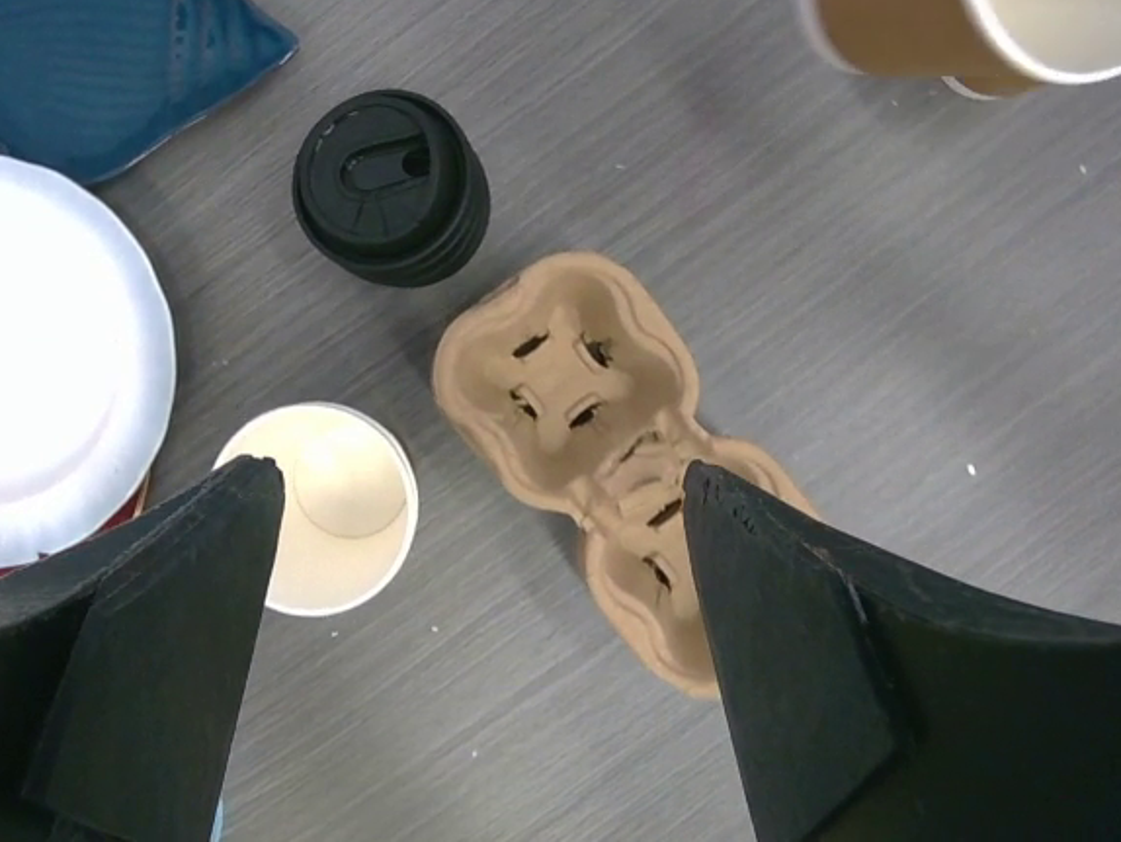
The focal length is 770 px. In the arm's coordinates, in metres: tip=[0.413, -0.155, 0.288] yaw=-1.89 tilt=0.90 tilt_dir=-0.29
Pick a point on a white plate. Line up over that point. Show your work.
White plate: pixel (24, 335)
Where the gripper would land: (500, 427)
Error right in the picture: about -0.259 m
Error up in the picture: about 0.047 m
Picture right, in the arm's axes = (cos(yaw), sin(yaw)) = (cos(-1.89), sin(-1.89)) = (-0.314, -0.949)
Picture up, in the arm's axes = (-sin(yaw), cos(yaw)) = (0.949, -0.314)
Move = error right * picture right + error up * picture up = -0.259 * (-0.314, -0.949) + 0.047 * (0.949, -0.314) = (0.126, 0.231) m
New position = tip + move = (0.413, -0.155) + (0.126, 0.231) = (0.539, 0.076) m
Length of the move = sqrt(0.126^2 + 0.231^2) = 0.263 m
Lined up already (within 0.02 m)? 0.263 >= 0.02, so no
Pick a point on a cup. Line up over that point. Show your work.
Cup: pixel (993, 0)
Where the gripper would land: (500, 427)
Error right in the picture: about 0.136 m
Error up in the picture: about 0.122 m
Picture right, in the arm's axes = (cos(yaw), sin(yaw)) = (cos(-1.89), sin(-1.89)) = (-0.314, -0.949)
Picture up, in the arm's axes = (-sin(yaw), cos(yaw)) = (0.949, -0.314)
Move = error right * picture right + error up * picture up = 0.136 * (-0.314, -0.949) + 0.122 * (0.949, -0.314) = (0.073, -0.167) m
New position = tip + move = (0.413, -0.155) + (0.073, -0.167) = (0.486, -0.322) m
Length of the move = sqrt(0.073^2 + (-0.167)^2) = 0.182 m
Lined up already (within 0.02 m)? 0.182 >= 0.02, so no
